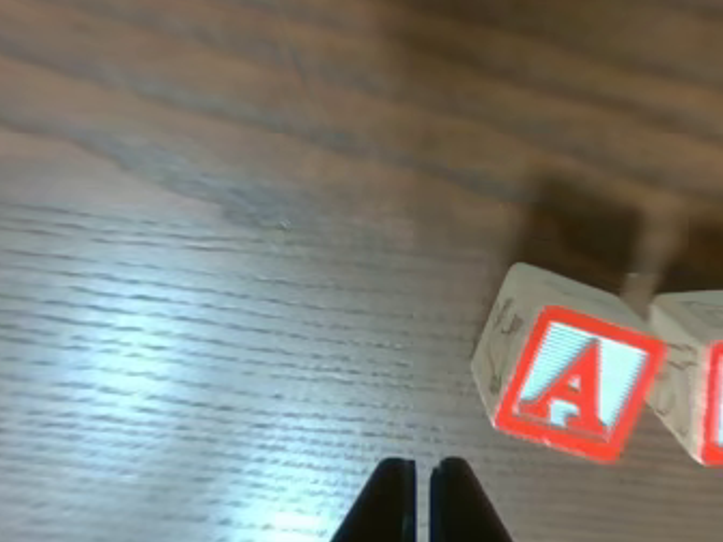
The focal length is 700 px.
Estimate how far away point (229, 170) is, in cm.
15.6
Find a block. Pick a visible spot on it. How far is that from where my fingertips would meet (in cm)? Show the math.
Where the fingertips would meet: at (411, 493), depth: about 9.5 cm
Block: at (569, 355), depth: about 14.2 cm
Forward = object depth - fingertip depth = 14.2 - 9.5 = 4.7 cm
Right of the fingertips: about 3.1 cm
Down from the fingertips: about -1.2 cm
Straight-line distance = sqrt(forward^2 + right^2 + down^2) = sqrt(4.7^2 + 3.1^2 + (-1.2)^2) = 5.8 cm
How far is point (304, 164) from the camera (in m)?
0.158
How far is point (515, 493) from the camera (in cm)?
18.5
